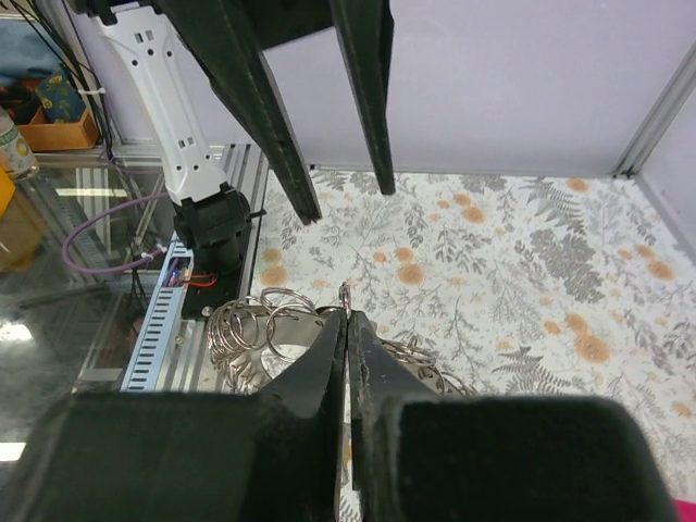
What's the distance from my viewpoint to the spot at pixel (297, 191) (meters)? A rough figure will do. Estimated at 0.14 m.
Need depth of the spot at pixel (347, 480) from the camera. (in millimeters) Around 78 mm.
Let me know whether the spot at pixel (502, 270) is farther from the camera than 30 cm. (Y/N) Y
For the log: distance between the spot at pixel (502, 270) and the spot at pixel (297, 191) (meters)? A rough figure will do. About 0.57 m, straight-line.
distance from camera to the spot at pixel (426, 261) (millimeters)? The depth is 655 mm.
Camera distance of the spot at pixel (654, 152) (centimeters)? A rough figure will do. Looks like 82 cm.
